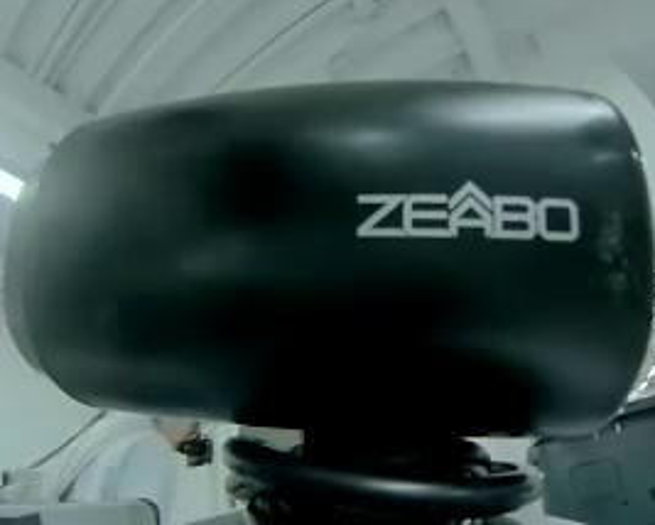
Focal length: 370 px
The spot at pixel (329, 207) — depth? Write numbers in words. seven centimetres
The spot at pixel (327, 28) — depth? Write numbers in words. one hundred fifty-two centimetres
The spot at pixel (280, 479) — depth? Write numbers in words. seven centimetres
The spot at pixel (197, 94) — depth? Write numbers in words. one hundred seventy-four centimetres
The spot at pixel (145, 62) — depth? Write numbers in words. one hundred thirty-five centimetres
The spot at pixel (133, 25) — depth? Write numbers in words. one hundred forty-three centimetres
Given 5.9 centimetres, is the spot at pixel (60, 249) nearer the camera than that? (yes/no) no
